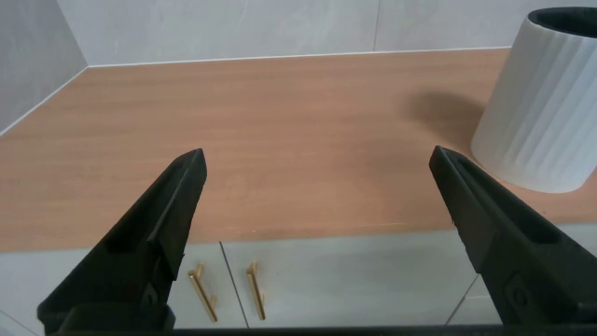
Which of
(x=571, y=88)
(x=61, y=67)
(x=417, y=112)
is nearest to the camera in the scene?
(x=571, y=88)

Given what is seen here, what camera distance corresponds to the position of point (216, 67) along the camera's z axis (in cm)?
74.0

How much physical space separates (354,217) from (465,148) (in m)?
0.230

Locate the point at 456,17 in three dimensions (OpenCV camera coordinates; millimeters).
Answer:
(393, -382, 745)

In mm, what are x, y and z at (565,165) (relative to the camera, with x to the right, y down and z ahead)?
(309, -5, 345)

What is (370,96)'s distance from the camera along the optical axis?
1.980 feet

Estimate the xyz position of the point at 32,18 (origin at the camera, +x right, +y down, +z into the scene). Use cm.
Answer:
(-56.6, -32.1, 62.8)

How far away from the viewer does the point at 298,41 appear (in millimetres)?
768

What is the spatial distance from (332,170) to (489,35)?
665 millimetres

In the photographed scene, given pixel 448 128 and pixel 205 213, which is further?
pixel 448 128

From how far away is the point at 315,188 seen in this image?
0.407m

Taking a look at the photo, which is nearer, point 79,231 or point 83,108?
point 79,231

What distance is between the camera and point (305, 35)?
760mm

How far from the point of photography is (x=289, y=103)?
0.589 meters

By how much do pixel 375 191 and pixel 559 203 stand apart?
0.225 meters

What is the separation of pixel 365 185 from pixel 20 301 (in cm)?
52.4

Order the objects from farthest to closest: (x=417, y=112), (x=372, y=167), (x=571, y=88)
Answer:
(x=417, y=112) → (x=372, y=167) → (x=571, y=88)

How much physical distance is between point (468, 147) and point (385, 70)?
0.316 metres

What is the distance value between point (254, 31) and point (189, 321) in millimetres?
652

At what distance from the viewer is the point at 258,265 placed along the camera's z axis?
392 millimetres

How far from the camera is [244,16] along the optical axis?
0.724 m

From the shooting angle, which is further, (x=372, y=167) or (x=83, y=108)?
(x=83, y=108)

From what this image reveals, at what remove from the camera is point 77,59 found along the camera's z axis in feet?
2.460
